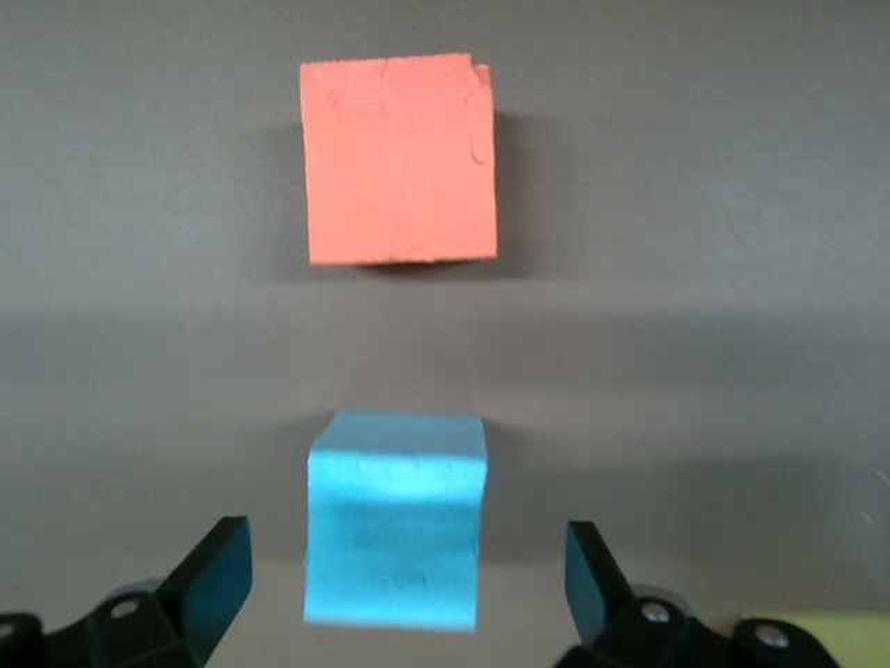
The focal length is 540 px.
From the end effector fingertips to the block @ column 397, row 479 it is 0.8 inches.
